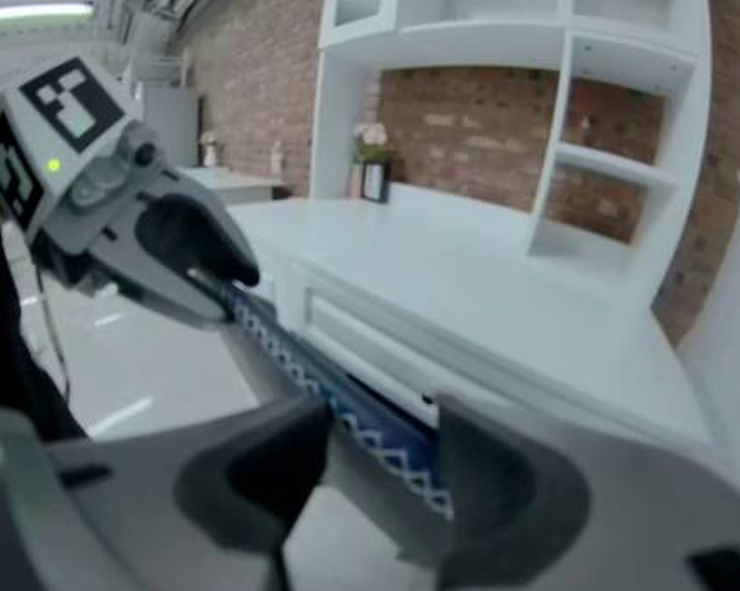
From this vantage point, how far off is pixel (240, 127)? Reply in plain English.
The camera is 1550 millimetres from pixel (240, 127).

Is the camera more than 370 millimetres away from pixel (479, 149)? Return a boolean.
true

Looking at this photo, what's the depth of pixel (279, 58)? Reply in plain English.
It's roughly 1113 millimetres from the lens.

